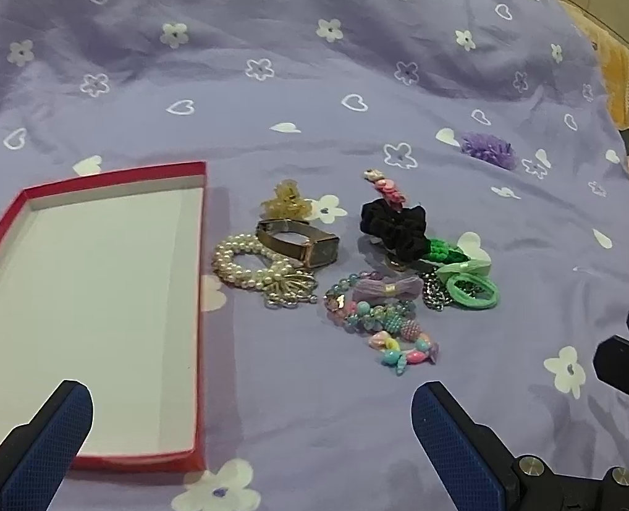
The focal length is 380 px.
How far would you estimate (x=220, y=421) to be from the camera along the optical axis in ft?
0.622

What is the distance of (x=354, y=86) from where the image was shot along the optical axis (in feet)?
1.787

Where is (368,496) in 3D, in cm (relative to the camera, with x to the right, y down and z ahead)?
(3.1, 11.5, 15.7)

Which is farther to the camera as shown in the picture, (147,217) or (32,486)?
(147,217)

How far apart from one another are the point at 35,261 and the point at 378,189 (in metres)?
0.337

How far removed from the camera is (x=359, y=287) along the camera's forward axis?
0.261 meters

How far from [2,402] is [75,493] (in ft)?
0.317

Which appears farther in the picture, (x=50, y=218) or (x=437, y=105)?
(x=437, y=105)

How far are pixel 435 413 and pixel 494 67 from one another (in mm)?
684

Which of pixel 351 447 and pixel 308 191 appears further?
pixel 308 191

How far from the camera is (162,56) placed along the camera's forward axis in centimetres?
47.1

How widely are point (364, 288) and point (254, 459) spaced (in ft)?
0.440

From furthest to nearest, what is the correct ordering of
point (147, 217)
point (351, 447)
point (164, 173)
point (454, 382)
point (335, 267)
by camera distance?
point (164, 173)
point (147, 217)
point (335, 267)
point (454, 382)
point (351, 447)

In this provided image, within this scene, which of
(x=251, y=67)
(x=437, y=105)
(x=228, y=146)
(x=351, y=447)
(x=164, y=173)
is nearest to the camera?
(x=351, y=447)

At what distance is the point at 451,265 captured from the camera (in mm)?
291

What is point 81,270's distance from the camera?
27.0 centimetres

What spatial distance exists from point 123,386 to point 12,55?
524mm

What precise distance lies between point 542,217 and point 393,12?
0.395m

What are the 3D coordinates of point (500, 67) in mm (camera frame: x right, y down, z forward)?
(351, -339, 577)

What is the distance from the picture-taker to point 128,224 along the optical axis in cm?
31.9

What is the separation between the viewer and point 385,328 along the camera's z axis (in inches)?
9.93

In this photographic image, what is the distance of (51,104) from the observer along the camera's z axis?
1.332 ft

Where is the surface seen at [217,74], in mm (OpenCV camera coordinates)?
(-132, -266, 499)
